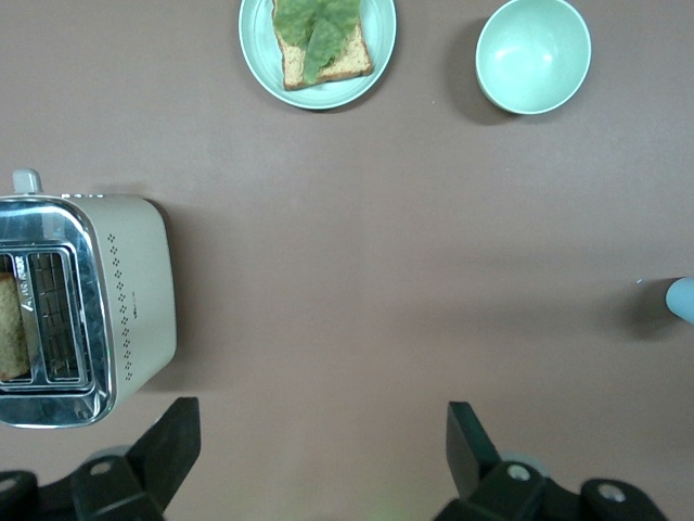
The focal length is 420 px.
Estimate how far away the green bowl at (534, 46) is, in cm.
48.6
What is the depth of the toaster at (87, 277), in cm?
46.4
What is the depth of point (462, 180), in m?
0.572
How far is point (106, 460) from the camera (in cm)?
11.2
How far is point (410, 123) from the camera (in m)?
0.562
